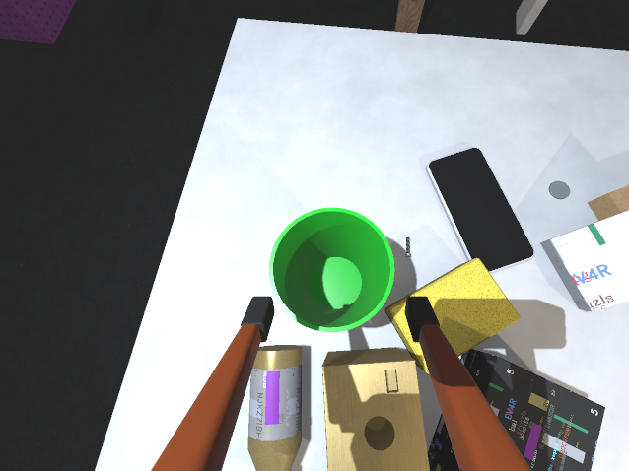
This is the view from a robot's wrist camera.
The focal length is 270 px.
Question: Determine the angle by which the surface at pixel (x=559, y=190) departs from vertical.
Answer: approx. 90 degrees

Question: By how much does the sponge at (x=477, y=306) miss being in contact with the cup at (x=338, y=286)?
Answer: approx. 2.4 centimetres

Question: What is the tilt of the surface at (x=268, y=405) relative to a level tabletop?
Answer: approx. 2 degrees

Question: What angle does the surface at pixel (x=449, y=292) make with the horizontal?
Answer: approx. 0 degrees

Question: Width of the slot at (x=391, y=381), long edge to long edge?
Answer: approx. 0.8 centimetres

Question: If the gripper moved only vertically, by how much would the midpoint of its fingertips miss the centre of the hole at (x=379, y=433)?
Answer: approx. 9.1 centimetres

